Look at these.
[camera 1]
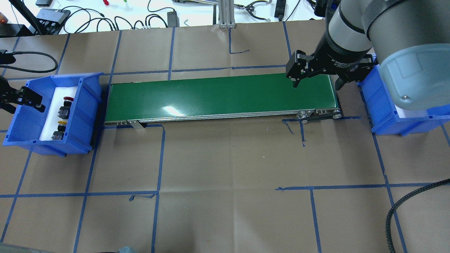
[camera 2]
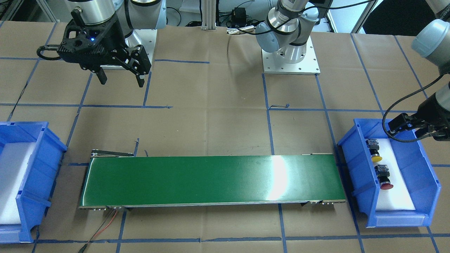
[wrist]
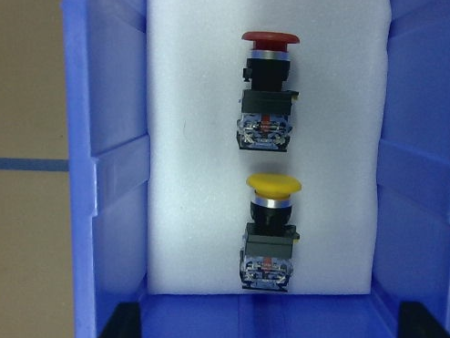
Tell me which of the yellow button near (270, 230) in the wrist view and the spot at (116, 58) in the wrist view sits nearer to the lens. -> spot at (116, 58) in the wrist view
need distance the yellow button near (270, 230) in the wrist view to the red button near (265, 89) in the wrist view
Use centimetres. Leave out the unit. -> 9.5
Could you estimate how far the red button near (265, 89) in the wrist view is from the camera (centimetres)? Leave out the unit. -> 27.5
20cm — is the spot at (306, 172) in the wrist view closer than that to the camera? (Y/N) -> N
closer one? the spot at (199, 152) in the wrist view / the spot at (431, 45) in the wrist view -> spot at (431, 45) in the wrist view
